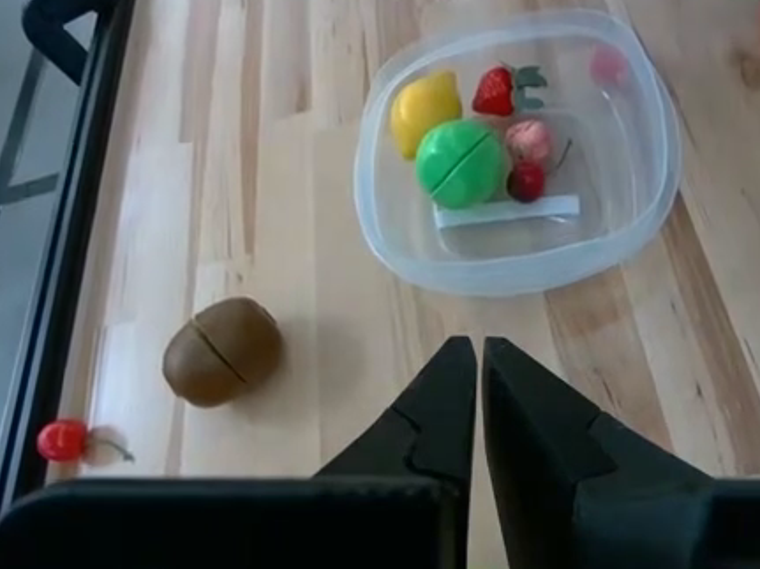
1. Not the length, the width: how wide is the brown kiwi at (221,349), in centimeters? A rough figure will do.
6cm
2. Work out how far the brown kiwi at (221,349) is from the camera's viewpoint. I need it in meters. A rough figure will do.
0.30m
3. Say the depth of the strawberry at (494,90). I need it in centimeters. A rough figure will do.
34cm
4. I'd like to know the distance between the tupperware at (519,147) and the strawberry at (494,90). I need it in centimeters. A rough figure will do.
4cm
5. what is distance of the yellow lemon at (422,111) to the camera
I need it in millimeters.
343mm
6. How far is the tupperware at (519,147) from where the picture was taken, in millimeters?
321mm
